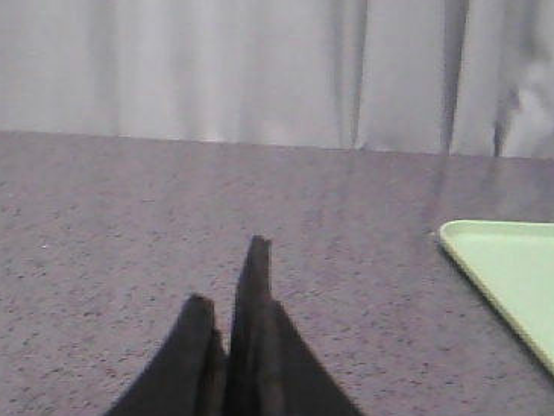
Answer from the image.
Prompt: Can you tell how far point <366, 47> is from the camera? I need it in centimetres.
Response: 79.4cm

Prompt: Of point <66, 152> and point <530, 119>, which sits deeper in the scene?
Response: point <530, 119>

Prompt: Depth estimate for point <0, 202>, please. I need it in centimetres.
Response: 59.4cm

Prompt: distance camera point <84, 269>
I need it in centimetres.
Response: 50.4cm

